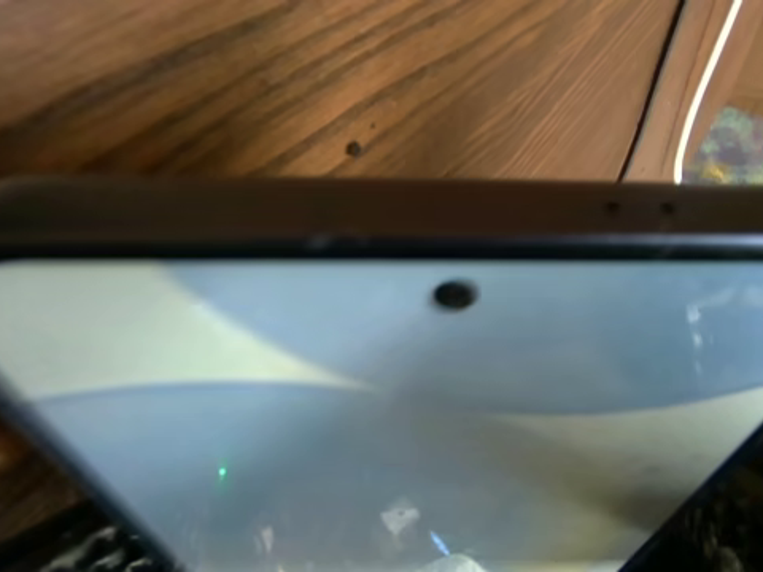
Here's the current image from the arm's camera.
which direction should the robot hand go, and how much, to face the phone at pixel x=355, y=374 straight on
0.9 cm to the left, then 4.3 cm up.

